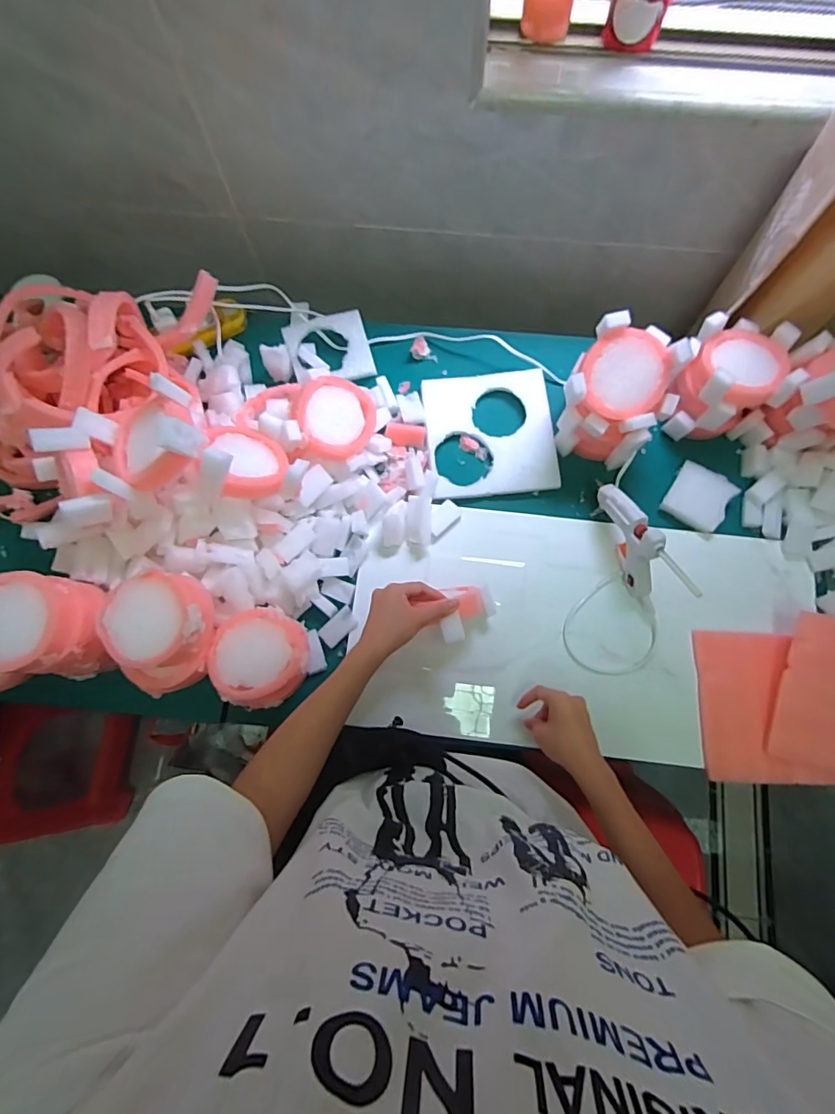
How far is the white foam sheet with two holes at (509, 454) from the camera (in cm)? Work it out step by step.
Edges: (427, 443), (553, 430)
Real size: about 17.9 cm
Apparent size = sqrt((553 - 427)^2 + (443 - 430)^2) = 127 px
Focal length: about 510 px
Depth = focal length * real size / apparent size = 510 * 17.9 / 127 = 71.9 cm
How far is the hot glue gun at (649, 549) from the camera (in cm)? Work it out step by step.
Edges: (601, 486), (700, 596)
Real size: about 18.2 cm
Apparent size = sqrt((700 - 601)^2 + (596 - 486)^2) = 148 px
Depth = focal length * real size / apparent size = 510 * 18.2 / 148 = 62.7 cm
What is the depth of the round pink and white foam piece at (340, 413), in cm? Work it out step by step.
Edges: (334, 376), (334, 462)
Real size: about 10.8 cm
Apparent size = 462 - 376 = 86 px
Depth = focal length * real size / apparent size = 510 * 10.8 / 86 = 64.0 cm
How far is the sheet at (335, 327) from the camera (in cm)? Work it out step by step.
Edges: (284, 341), (369, 341)
Real size: about 12.2 cm
Apparent size = 369 - 284 = 85 px
Depth = focal length * real size / apparent size = 510 * 12.2 / 85 = 73.2 cm
